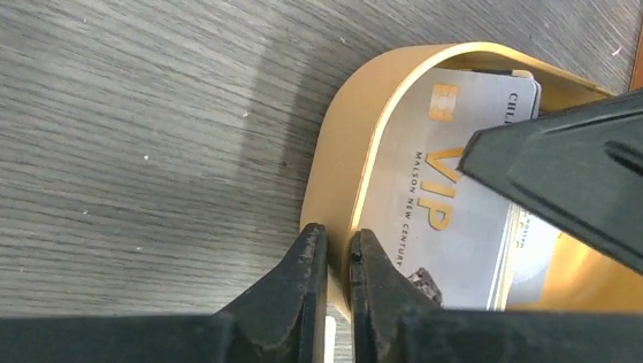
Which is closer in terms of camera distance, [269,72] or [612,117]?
[612,117]

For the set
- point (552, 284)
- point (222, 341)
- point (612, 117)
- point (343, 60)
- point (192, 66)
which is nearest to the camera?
point (222, 341)

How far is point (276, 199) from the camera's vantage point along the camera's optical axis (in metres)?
0.17

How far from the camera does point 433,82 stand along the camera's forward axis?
6.38 inches

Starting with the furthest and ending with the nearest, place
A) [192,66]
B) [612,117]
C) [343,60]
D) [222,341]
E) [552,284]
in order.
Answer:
1. [552,284]
2. [343,60]
3. [192,66]
4. [612,117]
5. [222,341]

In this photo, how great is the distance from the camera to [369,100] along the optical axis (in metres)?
0.14

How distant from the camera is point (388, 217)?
16.8 cm

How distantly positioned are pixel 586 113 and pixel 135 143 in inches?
4.62

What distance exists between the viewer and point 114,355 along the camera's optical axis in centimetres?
3.3

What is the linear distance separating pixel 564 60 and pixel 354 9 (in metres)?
0.15

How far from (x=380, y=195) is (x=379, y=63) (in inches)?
1.75

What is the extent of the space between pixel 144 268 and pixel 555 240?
0.616 feet

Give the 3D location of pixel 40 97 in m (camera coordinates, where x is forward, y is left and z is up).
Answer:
(0.122, 0.067, 0.020)

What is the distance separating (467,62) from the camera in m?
0.16

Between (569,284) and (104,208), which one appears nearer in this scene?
(104,208)

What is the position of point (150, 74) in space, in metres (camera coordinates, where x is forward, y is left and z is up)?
(0.136, 0.046, 0.029)

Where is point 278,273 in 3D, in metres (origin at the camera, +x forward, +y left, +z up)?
(0.105, 0.009, -0.020)

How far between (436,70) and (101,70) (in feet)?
0.33

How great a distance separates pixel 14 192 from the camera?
122 mm

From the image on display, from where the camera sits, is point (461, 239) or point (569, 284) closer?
point (461, 239)

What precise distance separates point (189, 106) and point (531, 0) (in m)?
0.18

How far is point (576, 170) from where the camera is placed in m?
0.12

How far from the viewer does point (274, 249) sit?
0.17 metres
